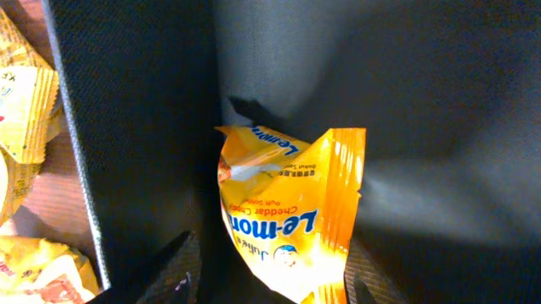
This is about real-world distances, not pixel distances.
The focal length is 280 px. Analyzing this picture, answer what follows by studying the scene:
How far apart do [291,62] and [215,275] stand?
0.11 meters

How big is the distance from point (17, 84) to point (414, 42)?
176 mm

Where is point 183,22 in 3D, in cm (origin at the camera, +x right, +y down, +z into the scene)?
(-3.2, -4.9, 10.5)

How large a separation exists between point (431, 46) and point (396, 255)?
0.297 feet

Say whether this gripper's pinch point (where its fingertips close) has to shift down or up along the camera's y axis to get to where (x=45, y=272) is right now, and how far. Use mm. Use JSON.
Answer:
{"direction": "down", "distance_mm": 37}

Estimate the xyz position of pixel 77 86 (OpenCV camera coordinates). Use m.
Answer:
(-0.045, -0.015, 0.065)

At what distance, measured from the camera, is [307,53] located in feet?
0.39

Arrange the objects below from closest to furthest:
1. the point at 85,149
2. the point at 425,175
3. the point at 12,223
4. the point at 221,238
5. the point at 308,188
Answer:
the point at 85,149, the point at 308,188, the point at 425,175, the point at 221,238, the point at 12,223

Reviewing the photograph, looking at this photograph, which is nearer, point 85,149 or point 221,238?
point 85,149

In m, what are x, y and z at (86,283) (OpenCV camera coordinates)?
(-0.115, 0.084, 0.173)

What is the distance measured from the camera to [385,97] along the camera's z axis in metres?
0.11

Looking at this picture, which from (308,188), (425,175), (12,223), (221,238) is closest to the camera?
(308,188)

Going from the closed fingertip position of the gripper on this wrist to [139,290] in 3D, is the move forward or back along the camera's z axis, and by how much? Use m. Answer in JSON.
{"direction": "back", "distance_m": 0.035}

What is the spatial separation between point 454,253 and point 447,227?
0.041ft

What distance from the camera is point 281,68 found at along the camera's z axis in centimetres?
12.4

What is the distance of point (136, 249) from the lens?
8.4cm

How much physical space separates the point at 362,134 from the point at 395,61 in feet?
0.14

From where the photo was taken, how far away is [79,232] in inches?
7.62

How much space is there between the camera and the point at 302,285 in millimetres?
98

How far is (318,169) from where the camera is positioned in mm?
92

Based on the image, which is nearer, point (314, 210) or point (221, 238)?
point (314, 210)

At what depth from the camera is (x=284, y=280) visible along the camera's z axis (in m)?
0.10

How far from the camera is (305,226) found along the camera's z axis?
0.309ft

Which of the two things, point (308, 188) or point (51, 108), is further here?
point (51, 108)

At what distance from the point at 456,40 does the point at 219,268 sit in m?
0.14

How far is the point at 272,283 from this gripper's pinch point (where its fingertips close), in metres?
0.02

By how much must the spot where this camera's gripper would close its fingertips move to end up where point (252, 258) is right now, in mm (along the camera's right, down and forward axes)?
(-6, 5, 7)
